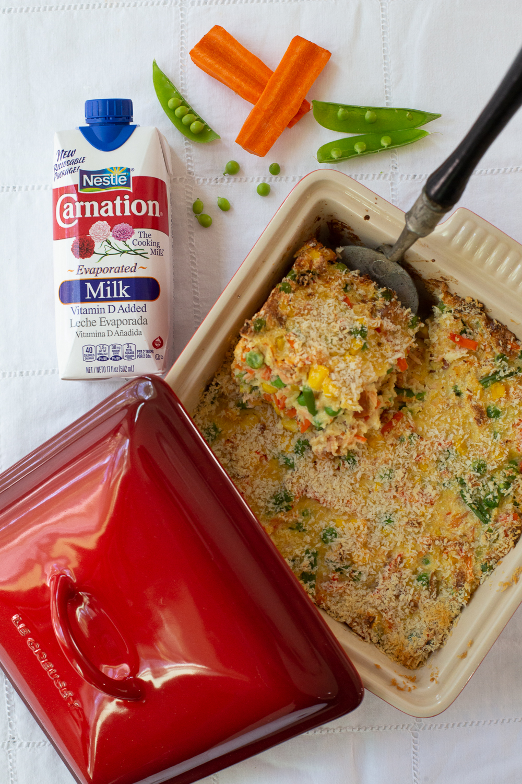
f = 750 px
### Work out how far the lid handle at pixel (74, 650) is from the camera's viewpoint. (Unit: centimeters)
38.4 centimeters

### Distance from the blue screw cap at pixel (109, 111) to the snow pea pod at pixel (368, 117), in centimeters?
17.3 centimeters

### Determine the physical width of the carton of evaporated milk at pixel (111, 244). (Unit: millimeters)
72 millimeters

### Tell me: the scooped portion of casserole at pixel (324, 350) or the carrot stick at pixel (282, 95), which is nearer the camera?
The scooped portion of casserole

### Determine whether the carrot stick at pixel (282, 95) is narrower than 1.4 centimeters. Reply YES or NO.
NO

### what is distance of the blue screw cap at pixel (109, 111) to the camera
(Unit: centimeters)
47.2 centimeters

